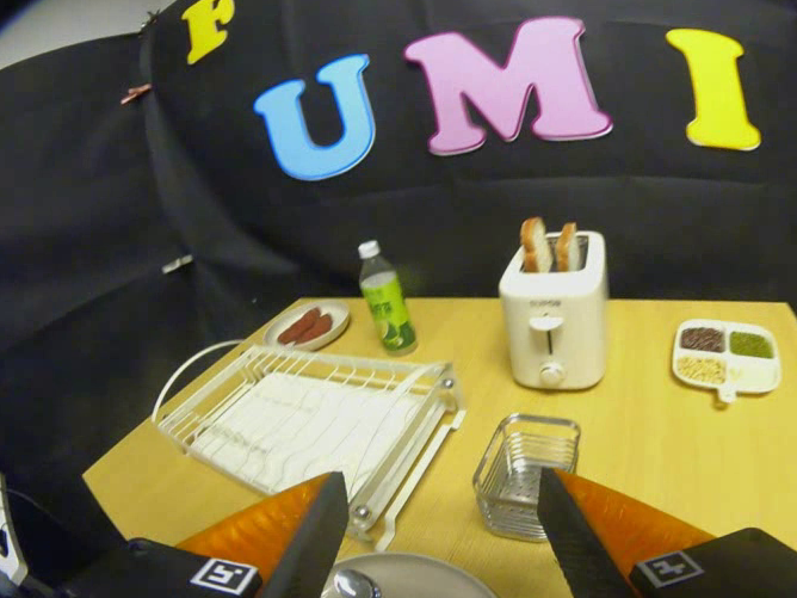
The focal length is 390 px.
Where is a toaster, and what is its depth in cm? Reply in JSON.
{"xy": [554, 301], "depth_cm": 41.3}
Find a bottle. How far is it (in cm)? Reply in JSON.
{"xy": [378, 277], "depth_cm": 57.8}
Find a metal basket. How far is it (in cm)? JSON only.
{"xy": [532, 444], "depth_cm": 34.6}
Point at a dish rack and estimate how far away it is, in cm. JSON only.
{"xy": [298, 414], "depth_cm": 53.2}
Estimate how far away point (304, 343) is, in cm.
70.4
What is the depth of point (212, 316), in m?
1.054
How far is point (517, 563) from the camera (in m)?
0.274
